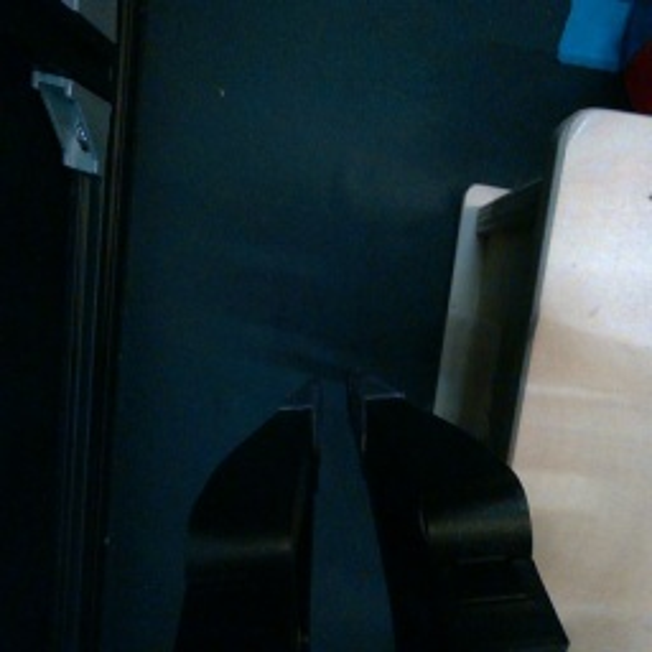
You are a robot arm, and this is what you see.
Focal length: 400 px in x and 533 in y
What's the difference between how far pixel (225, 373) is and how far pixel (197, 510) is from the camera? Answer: ~20.0 centimeters
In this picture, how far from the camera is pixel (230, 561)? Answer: ~7.0 centimeters
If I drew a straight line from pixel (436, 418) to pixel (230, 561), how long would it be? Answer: ~5.6 centimeters
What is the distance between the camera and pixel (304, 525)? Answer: ~8.1 centimeters
